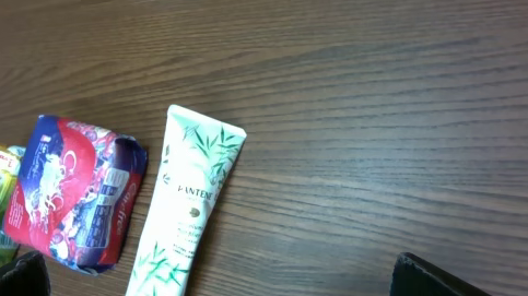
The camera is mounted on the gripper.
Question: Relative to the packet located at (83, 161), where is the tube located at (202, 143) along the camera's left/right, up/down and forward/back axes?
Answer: 4.2 inches to the right, 0.6 inches up, 0.5 inches back

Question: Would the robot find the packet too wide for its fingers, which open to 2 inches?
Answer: Yes

